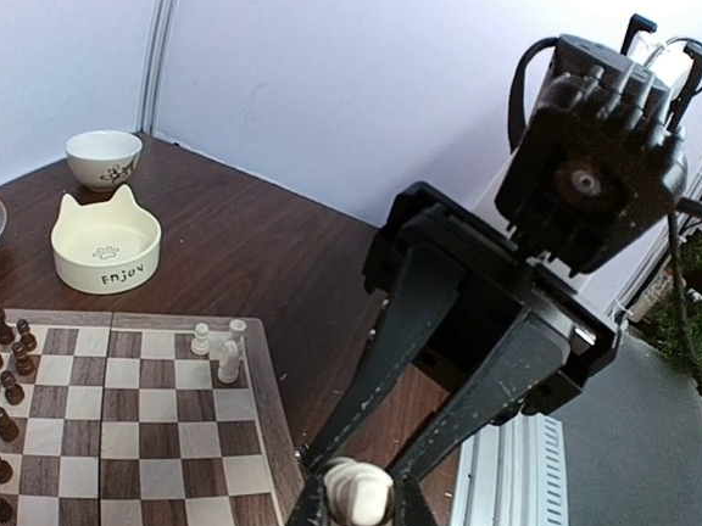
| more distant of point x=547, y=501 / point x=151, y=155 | point x=151, y=155 |
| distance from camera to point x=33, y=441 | 20.8 cm |
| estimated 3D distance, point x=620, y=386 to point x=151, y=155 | 86.9 cm |
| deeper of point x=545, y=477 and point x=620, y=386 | point x=620, y=386 |
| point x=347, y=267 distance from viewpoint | 55.4 cm |
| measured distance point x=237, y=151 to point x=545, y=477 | 73.9 cm |
